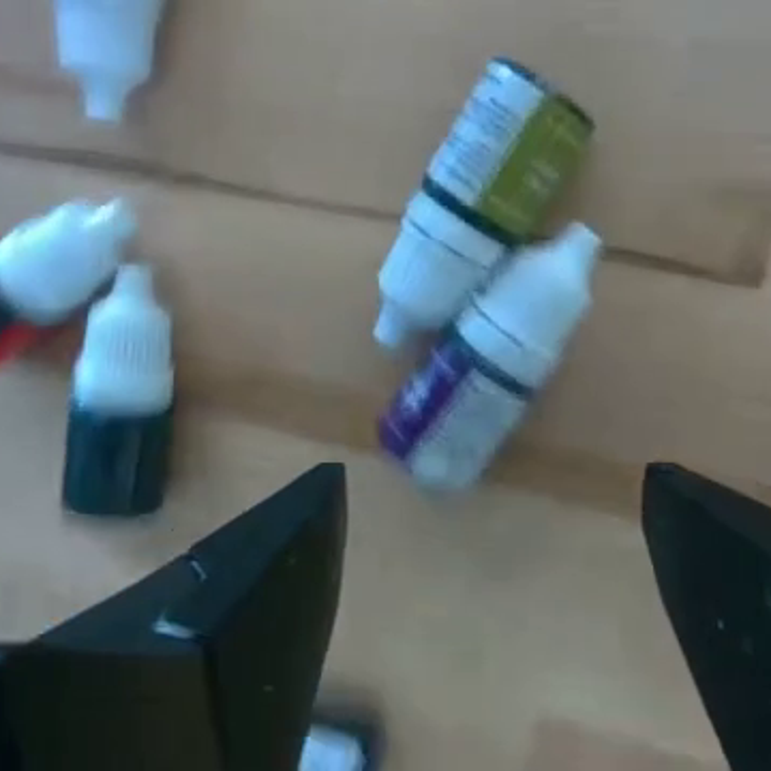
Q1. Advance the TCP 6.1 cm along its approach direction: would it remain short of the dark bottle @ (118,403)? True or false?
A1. false

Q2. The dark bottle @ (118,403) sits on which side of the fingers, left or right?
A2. left

